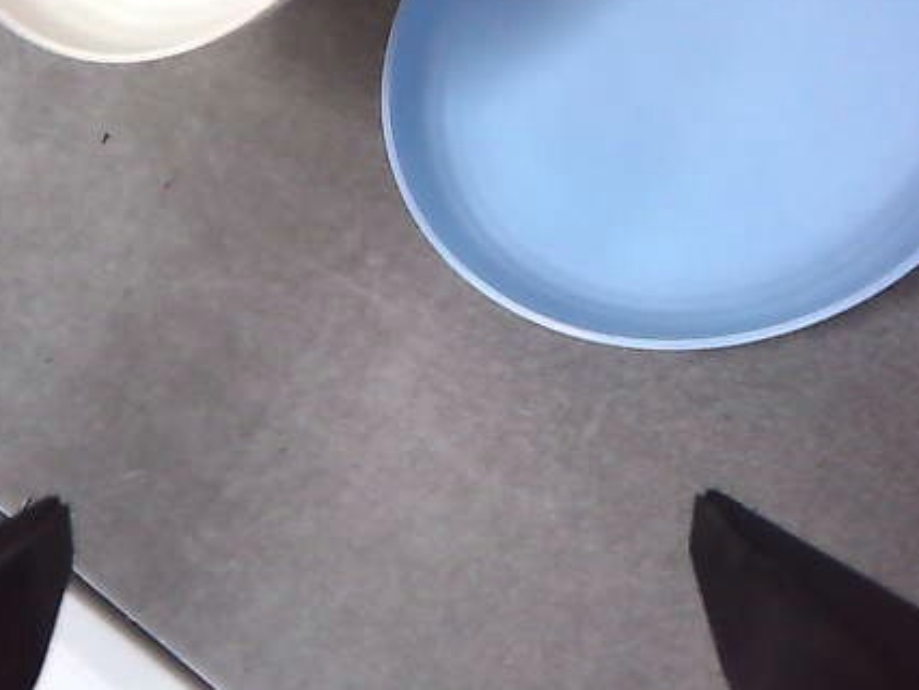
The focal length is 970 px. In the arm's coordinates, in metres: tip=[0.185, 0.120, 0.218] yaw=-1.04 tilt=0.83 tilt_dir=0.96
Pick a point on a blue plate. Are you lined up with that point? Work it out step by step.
Blue plate: at (712, 67)
Going straight down, the gripper lands at: (652, 609)
Gap right in the picture: about 0.037 m
Gap up in the picture: about 0.173 m
Picture right, in the arm's axes = (cos(yaw), sin(yaw)) = (cos(-1.04), sin(-1.04)) = (0.506, -0.862)
Picture up, in the arm's axes = (-sin(yaw), cos(yaw)) = (0.862, 0.506)
Move = gap right * picture right + gap up * picture up = 0.037 * (0.506, -0.862) + 0.173 * (0.862, 0.506) = (0.168, 0.056) m
New position = tip + move = (0.185, 0.120) + (0.168, 0.056) = (0.353, 0.176) m
Length of the move = sqrt(0.168^2 + 0.056^2) = 0.177 m
Lined up (within 0.02 m)? 0.177 >= 0.02, so no
